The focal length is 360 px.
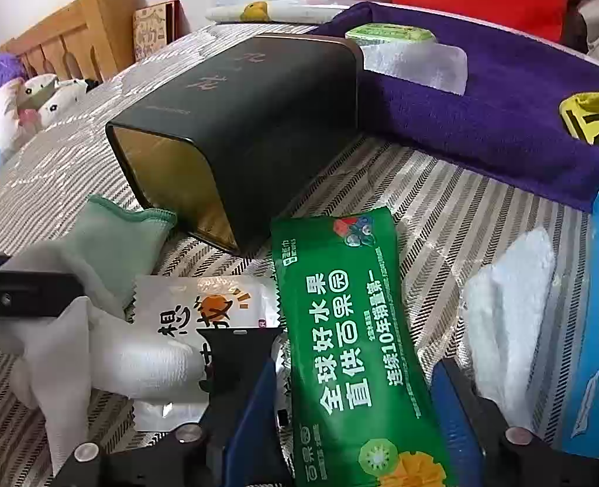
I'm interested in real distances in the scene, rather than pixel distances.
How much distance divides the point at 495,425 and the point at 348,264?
91 millimetres

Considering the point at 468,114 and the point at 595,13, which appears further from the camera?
the point at 595,13

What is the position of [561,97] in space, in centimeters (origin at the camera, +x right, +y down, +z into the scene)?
(22.6, -13.9, 24.1)

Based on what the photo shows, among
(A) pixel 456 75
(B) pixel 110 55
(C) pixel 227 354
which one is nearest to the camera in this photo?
(C) pixel 227 354

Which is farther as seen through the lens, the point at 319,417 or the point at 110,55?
the point at 110,55

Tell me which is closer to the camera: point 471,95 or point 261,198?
point 261,198

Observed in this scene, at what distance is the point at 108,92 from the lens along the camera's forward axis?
36.8 cm

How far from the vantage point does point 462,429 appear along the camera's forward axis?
0.229 feet

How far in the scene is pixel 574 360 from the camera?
0.109m

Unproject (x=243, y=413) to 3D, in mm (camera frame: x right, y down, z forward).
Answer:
(-15, 42, 83)

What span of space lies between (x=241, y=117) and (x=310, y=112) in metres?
0.042

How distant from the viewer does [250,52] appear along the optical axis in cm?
17.9

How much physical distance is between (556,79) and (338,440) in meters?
0.355

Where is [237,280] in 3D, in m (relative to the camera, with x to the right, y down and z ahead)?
(-0.027, 0.016, 0.156)

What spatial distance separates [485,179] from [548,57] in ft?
0.699

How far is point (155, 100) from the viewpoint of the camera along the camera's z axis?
0.507 ft

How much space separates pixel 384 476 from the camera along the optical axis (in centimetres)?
9.2

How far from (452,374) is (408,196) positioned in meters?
0.109

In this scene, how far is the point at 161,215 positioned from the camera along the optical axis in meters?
0.175

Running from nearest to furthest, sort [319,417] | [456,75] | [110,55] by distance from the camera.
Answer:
[319,417] → [456,75] → [110,55]

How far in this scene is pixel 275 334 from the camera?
0.132 metres

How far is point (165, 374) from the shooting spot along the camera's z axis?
118mm

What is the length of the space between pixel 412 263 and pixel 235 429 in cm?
10.7
